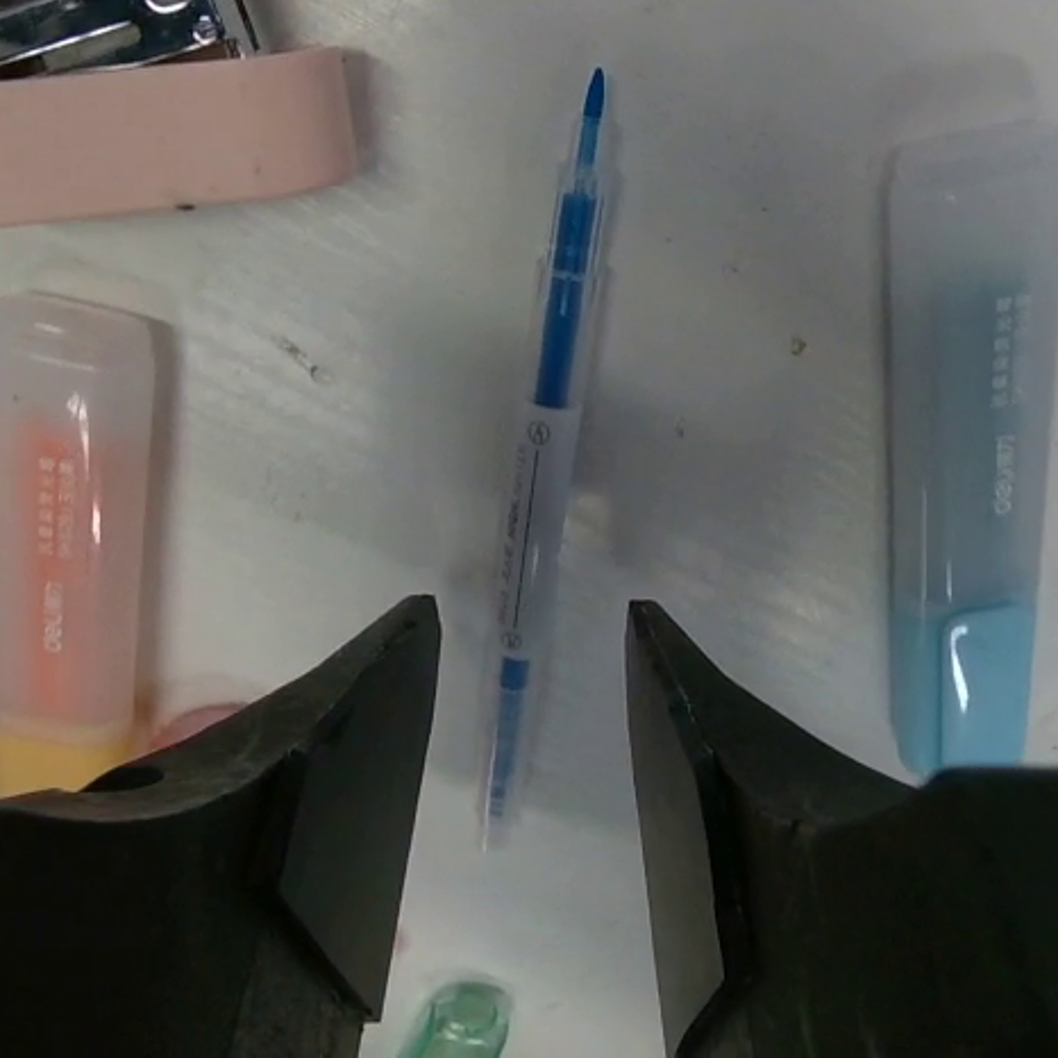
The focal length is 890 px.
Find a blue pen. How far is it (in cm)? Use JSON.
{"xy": [546, 446], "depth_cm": 14.5}
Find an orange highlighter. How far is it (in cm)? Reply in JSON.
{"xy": [66, 364], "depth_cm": 12.6}
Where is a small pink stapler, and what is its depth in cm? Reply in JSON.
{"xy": [116, 91], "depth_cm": 9.7}
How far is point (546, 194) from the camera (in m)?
0.126
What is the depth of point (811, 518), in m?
0.154
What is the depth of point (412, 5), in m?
0.114
